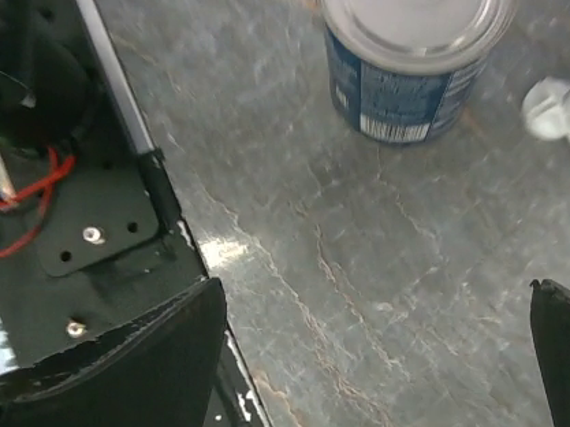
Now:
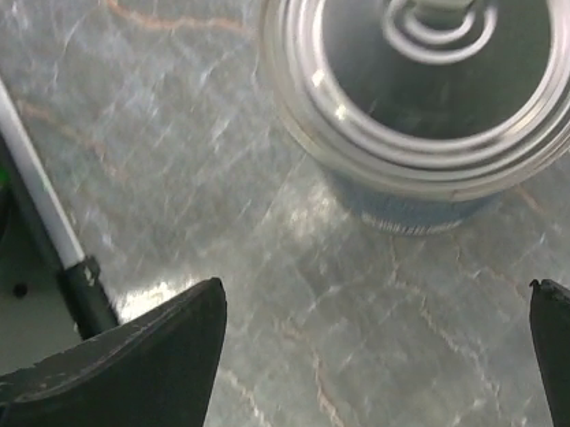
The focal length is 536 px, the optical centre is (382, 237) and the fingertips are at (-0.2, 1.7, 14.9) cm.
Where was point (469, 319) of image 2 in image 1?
[430, 210]
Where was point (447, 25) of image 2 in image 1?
out of view
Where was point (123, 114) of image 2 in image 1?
[190, 49]
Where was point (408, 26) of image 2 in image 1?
out of view
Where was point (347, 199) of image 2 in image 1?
[350, 115]
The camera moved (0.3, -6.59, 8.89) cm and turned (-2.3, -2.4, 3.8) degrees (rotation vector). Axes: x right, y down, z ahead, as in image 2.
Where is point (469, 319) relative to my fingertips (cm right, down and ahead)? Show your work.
In image 1: (430, 210)
Lens distortion: small
With the camera's turn undone = (430, 210) rotated by (2.3, 2.4, -3.8) degrees = (450, 184)
Disparity in y = 184 - 319 = -135 px
Pixels from centre = 184 - 237 = -53 px
Depth = (focal length * move down - pixels from centre * move ahead) / disparity = (536 * (-6.59) - (-53) * 8.89) / (-135) = (-3532.24 - (-471.17)) / (-135) = -3061.07 / (-135) = 22.7 cm
Right of the camera = (x - centre x) * depth / focal length = (469 - 382) * 22.7 / 536 = 3.7 cm
Down from the camera = (y - centre y) * depth / focal length = (319 - 237) * 22.7 / 536 = 3.5 cm
Offset = (right, down, depth) - fingertips = (3.7, 3.5, 22.7) - (-0.2, 1.7, 14.9) = (3.9, 1.8, 7.8) cm
Would closing now pinch that exact spot? no
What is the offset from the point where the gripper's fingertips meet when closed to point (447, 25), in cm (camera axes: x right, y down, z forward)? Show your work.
In image 1: out of view, so can't triangulate
Depth by eye ~ 13.0 cm
Right of the camera = (x - centre x) * depth / focal length = (447 - 382) * 13.0 / 536 = 1.6 cm
Down from the camera = (y - centre y) * depth / focal length = (25 - 237) * 13.0 / 536 = -5.1 cm
Offset = (right, down, depth) - fingertips = (1.6, -5.1, 13.0) - (-0.2, 1.7, 14.9) = (1.8, -6.8, -1.9) cm
Would closing now pinch that exact spot? no
